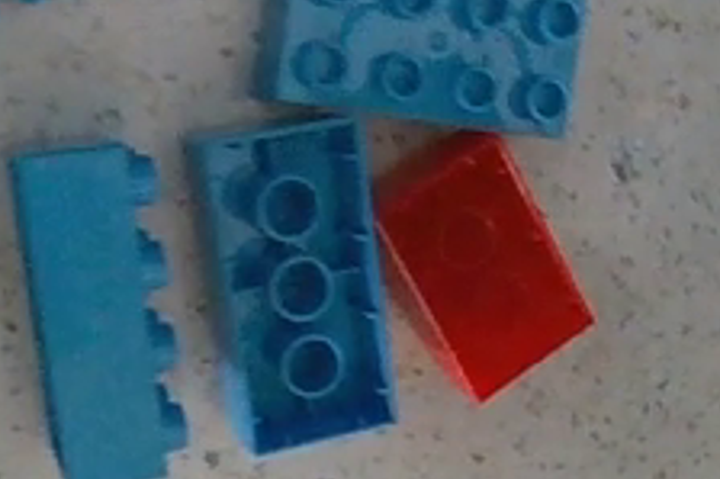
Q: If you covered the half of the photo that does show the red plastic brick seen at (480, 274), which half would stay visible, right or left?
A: left
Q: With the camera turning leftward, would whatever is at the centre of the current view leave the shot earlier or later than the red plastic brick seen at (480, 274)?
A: later
